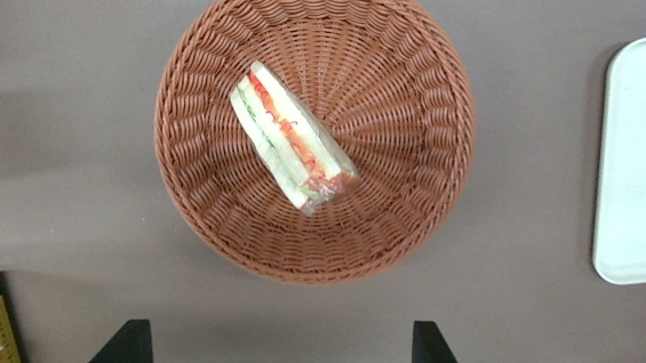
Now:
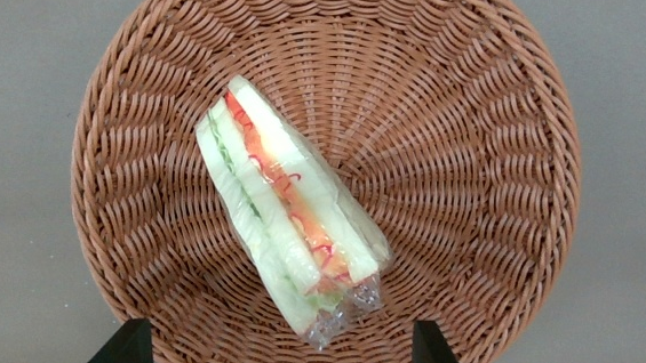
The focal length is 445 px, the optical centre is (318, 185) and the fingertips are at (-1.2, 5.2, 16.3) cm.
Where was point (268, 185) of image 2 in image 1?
[278, 128]
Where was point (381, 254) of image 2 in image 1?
[346, 168]
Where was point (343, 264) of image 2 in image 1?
[321, 169]
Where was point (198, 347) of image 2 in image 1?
[235, 238]
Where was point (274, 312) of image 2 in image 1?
[284, 217]
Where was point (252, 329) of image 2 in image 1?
[269, 230]
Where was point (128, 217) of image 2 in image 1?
[188, 154]
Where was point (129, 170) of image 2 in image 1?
[188, 124]
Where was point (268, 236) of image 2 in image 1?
[279, 157]
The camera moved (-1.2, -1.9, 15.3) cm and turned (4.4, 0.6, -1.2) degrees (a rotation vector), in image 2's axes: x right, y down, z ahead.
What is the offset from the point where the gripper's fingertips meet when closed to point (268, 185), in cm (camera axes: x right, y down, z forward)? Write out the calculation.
Match in image 1: (278, 128)
Lens distortion: small
Without the rotation = (278, 128) rotated by (-4.4, -0.6, 1.2) degrees = (274, 162)
Disparity in y = 162 - 185 = -23 px
Pixels from centre = 162 - 185 = -23 px
Depth = (focal length * move down - pixels from centre * move ahead) / disparity = (445 * (-1.9) - (-23) * 15.3) / (-23) = (-845.5 - (-351.9)) / (-23) = -493.6 / (-23) = 21.5 cm
Right of the camera = (x - centre x) * depth / focal length = (268 - 318) * 21.5 / 445 = -2.4 cm
Down from the camera = (y - centre y) * depth / focal length = (185 - 185) * 21.5 / 445 = 0.0 cm
From the fingertips = (right, down, depth) - fingertips = (-2.4, 0.0, 21.5) - (-1.2, 5.2, 16.3) = (-1.2, -5.2, 5.2) cm
Between the fingers? no
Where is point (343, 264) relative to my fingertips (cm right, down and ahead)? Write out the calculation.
Match in image 1: (321, 169)
Lens distortion: small
Without the rotation = (321, 169) rotated by (-4.4, -0.6, 1.2) degrees = (316, 203)
Disparity in y = 203 - 264 = -61 px
Pixels from centre = 203 - 185 = 18 px
Depth = (focal length * move down - pixels from centre * move ahead) / disparity = (445 * (-1.9) - 18 * 15.3) / (-61) = (-845.5 - 275.4) / (-61) = -1120.9 / (-61) = 18.4 cm
Right of the camera = (x - centre x) * depth / focal length = (343 - 318) * 18.4 / 445 = 1.0 cm
Down from the camera = (y - centre y) * depth / focal length = (264 - 185) * 18.4 / 445 = 3.3 cm
From the fingertips = (right, down, depth) - fingertips = (1.0, 3.3, 18.4) - (-1.2, 5.2, 16.3) = (2.2, -1.9, 2.1) cm
Between the fingers? no
